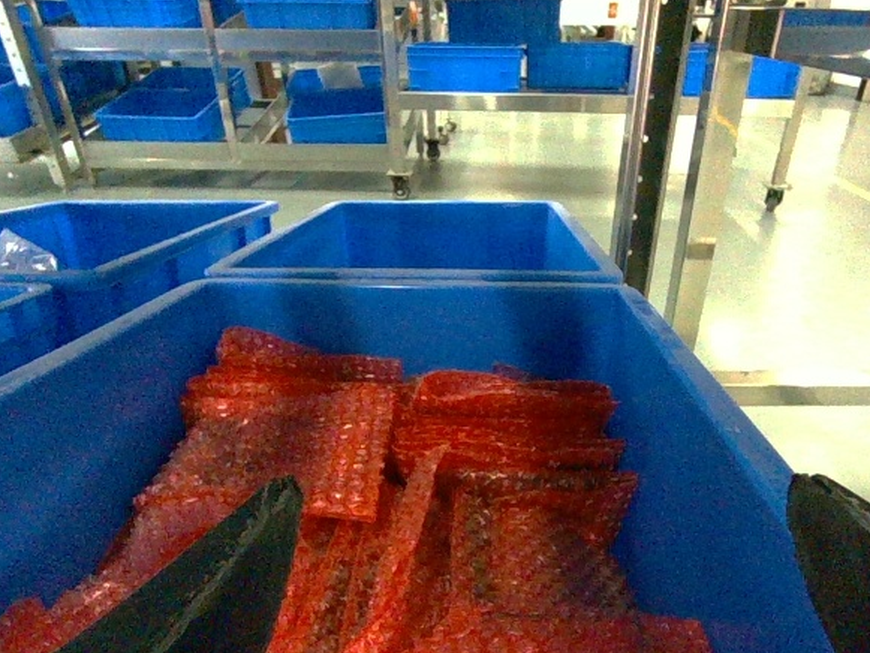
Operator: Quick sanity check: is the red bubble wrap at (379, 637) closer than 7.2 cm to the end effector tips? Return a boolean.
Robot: False
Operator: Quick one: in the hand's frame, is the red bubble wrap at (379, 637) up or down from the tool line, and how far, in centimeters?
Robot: 14.2 cm down
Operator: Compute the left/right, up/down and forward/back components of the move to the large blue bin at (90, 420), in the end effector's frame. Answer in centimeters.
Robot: 22.6 cm left; 11.8 cm down; 18.7 cm forward
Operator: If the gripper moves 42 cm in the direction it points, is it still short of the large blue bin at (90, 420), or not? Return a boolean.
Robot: False
